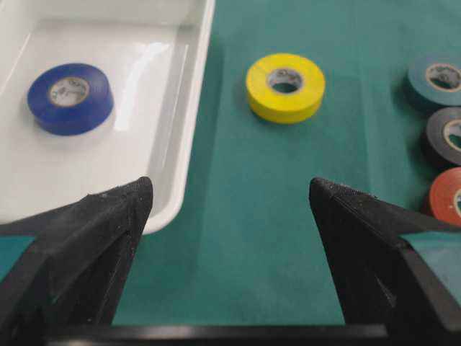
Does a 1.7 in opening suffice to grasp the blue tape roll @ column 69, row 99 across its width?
No
